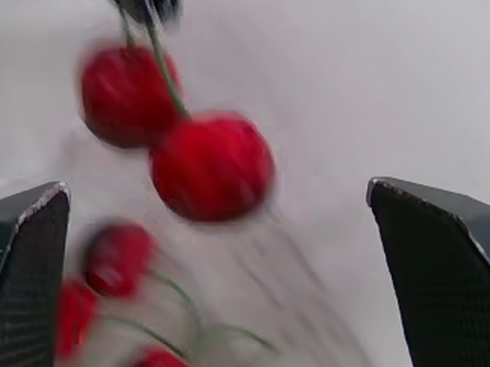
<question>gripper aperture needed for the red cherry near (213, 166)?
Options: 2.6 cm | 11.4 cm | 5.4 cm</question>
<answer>2.6 cm</answer>
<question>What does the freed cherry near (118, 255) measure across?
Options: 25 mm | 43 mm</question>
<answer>25 mm</answer>
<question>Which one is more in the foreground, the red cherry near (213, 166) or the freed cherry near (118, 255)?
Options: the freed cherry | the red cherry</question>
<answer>the red cherry</answer>
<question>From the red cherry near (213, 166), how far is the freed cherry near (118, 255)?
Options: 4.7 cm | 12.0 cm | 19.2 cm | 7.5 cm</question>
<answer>12.0 cm</answer>
